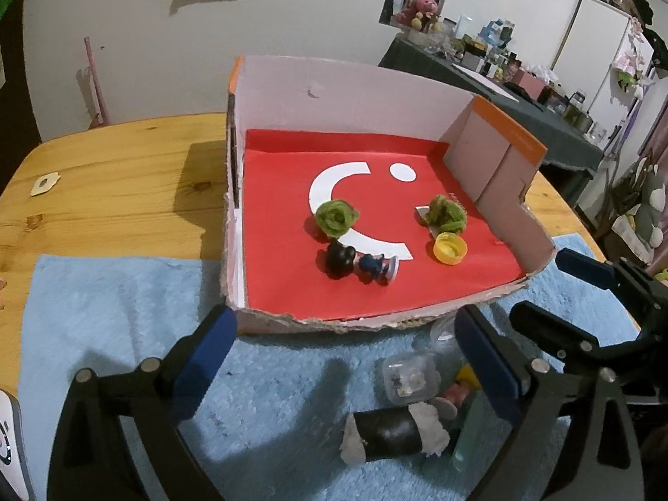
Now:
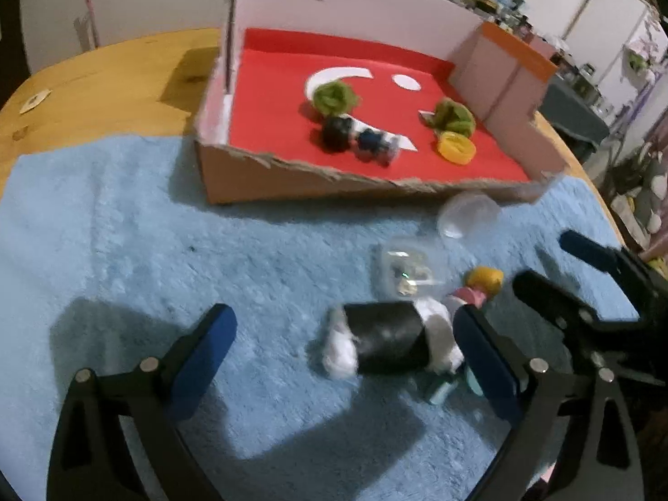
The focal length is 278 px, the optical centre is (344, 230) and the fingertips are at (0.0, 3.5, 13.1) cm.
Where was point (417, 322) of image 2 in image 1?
[411, 423]
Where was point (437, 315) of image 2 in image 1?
[426, 418]
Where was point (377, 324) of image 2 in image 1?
[379, 428]
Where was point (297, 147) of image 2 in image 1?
[306, 278]
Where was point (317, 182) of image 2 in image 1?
[328, 330]
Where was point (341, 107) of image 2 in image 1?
[343, 230]
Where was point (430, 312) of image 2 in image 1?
[422, 415]
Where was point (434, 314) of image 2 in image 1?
[423, 417]
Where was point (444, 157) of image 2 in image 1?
[438, 260]
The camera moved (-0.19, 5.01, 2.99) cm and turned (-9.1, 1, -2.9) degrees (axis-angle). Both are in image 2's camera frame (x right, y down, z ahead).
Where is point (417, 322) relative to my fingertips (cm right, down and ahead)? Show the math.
Same point in image 1: (411, 423)
Lens distortion: too large to triangulate
Depth by eye ≈ 11.4 cm
Right of the camera ≈ 3.2 cm
Down from the camera ≈ 4.0 cm
Offset = (right, down, depth) − fingertips = (3.2, 4.0, 11.4) − (0.0, 3.5, 13.1) = (3.2, 0.5, -1.7) cm
Between the fingers? maybe
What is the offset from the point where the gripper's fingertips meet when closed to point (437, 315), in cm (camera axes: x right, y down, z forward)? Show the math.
Same point in image 1: (426, 418)
Lens distortion: too large to triangulate
Depth by eye ≈ 11.7 cm
Right of the camera ≈ 4.2 cm
Down from the camera ≈ 3.9 cm
Offset = (right, down, depth) − fingertips = (4.2, 3.9, 11.7) − (0.0, 3.5, 13.1) = (4.2, 0.4, -1.4) cm
Between the fingers? maybe
